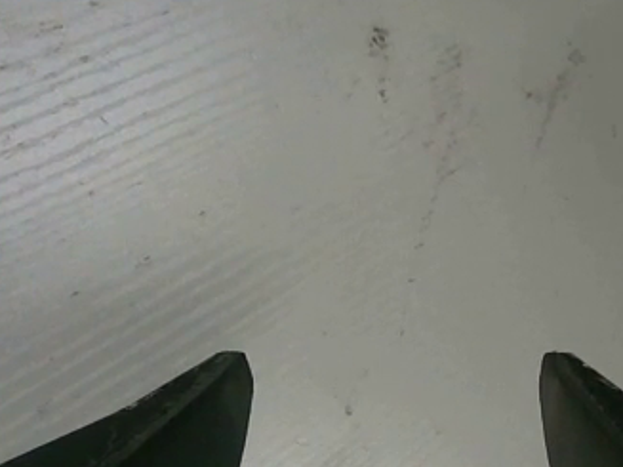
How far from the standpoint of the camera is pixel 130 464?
94mm

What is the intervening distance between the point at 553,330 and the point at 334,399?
0.096 meters

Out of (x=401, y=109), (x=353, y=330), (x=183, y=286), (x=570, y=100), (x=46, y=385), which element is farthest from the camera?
(x=570, y=100)

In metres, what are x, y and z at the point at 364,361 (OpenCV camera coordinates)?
(0.016, 0.038, 0.217)

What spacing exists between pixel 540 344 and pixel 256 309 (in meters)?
0.110

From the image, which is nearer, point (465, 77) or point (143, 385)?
point (143, 385)

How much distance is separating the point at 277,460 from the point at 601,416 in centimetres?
11.7

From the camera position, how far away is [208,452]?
0.126 metres

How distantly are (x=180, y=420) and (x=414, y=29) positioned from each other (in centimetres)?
17.6

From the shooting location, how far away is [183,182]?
200 mm

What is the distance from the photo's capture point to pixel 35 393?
17.3cm

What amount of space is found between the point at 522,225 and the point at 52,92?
6.21 inches

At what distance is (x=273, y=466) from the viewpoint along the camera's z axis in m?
0.198

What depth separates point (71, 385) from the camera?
177 mm

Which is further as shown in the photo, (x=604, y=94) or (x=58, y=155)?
(x=604, y=94)

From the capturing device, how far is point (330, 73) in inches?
9.02

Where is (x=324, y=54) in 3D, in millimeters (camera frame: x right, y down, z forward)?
(5, -54, 230)

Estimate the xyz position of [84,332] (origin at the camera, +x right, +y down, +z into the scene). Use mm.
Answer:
(-52, 23, 181)

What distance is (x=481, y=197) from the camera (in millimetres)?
252

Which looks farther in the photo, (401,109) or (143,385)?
(401,109)

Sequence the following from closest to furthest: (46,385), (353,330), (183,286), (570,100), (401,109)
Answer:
1. (46,385)
2. (183,286)
3. (353,330)
4. (401,109)
5. (570,100)

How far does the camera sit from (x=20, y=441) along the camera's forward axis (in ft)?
0.557

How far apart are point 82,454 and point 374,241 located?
142 mm
